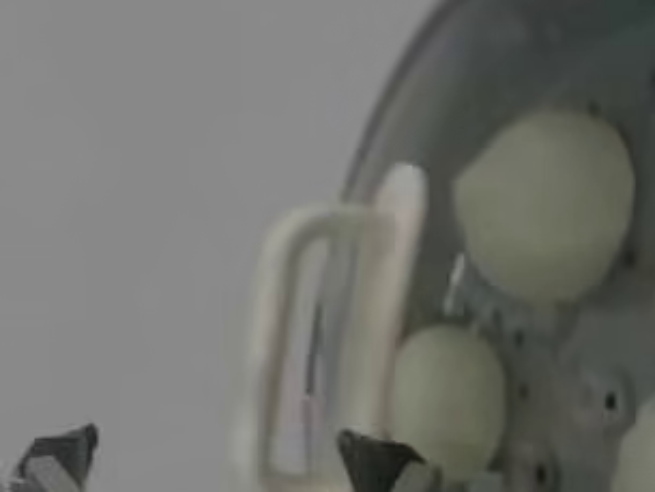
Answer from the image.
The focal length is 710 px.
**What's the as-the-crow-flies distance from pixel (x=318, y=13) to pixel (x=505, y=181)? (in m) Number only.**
0.339

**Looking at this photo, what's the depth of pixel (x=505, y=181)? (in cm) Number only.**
30.6

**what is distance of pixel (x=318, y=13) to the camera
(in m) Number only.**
0.592

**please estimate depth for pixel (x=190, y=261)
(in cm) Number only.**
58.0

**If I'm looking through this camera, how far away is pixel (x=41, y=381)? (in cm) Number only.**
55.1

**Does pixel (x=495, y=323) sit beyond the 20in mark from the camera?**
Nope.

